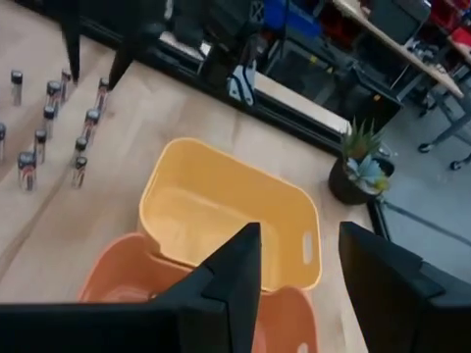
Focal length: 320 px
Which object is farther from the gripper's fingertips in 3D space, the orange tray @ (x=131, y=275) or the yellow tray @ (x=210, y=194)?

the yellow tray

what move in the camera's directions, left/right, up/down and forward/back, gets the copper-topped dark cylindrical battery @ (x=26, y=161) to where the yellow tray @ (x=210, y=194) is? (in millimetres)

right: 144 mm, down: 36 mm, forward: 128 mm

